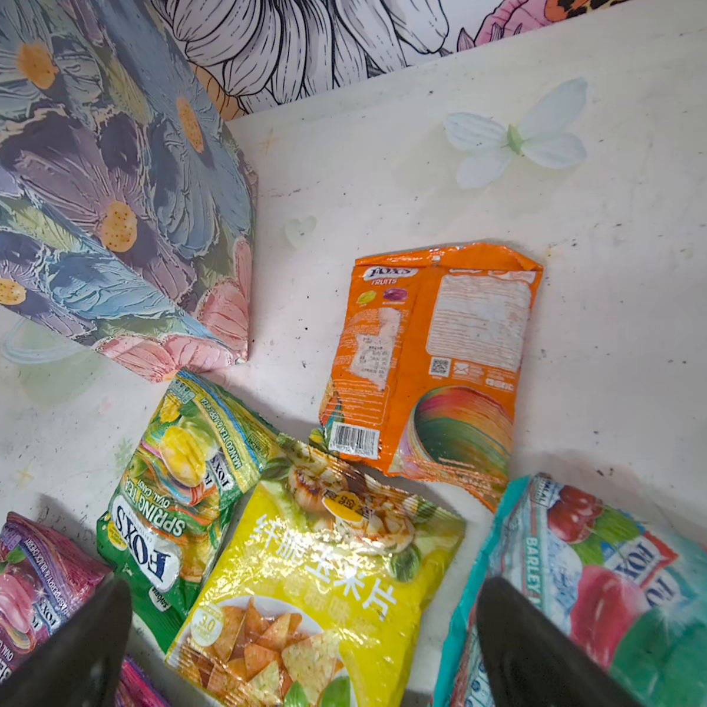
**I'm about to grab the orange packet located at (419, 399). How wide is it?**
115 mm

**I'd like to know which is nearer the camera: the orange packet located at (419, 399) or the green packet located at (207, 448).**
the orange packet

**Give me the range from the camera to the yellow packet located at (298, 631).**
227 mm

